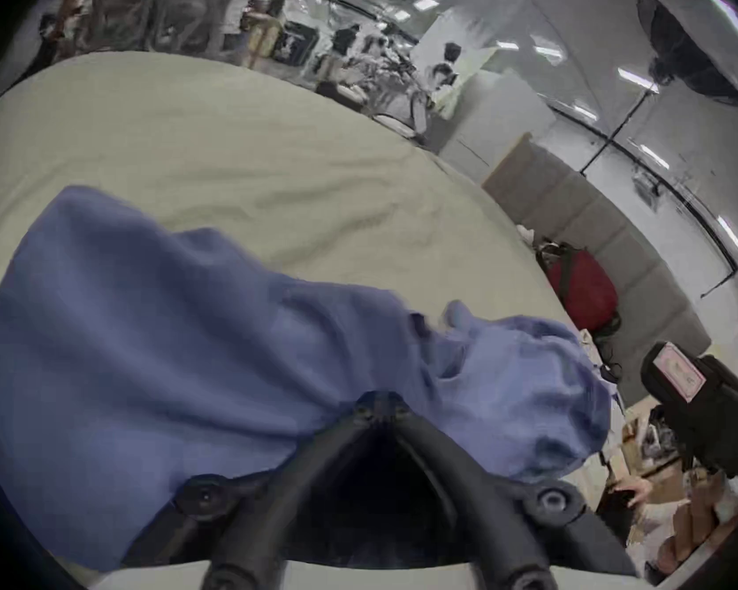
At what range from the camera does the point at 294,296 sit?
0.411ft

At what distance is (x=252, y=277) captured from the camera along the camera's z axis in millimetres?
115

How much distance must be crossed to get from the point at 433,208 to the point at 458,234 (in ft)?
0.205

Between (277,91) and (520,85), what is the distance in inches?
124.20

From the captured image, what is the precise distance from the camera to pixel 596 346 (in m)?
0.541

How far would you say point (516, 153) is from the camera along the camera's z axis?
2.944 ft

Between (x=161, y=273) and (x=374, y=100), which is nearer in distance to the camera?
(x=161, y=273)

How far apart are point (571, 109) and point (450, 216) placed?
8784 millimetres

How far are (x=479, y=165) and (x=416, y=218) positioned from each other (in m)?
3.255

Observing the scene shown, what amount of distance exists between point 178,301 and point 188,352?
2.3cm

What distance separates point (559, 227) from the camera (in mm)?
714

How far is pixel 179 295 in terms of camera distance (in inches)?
3.61

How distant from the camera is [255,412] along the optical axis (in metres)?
0.094

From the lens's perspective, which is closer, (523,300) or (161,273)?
(161,273)

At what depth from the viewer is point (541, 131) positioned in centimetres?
229.7

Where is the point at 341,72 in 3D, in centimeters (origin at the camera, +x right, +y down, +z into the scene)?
(-42.3, -302.9, 252.8)

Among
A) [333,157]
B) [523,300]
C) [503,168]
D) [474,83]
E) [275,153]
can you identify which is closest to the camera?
[275,153]

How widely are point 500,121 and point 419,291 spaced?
3.351 m

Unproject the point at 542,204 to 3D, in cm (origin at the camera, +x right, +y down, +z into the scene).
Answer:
(66.9, -34.8, 77.8)

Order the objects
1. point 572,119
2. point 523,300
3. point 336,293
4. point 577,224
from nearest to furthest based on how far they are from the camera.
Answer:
point 336,293
point 523,300
point 577,224
point 572,119

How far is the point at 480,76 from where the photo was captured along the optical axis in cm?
232.7

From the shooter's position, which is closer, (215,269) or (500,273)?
(215,269)

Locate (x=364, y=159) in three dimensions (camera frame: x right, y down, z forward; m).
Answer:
(-0.010, -0.226, 0.382)
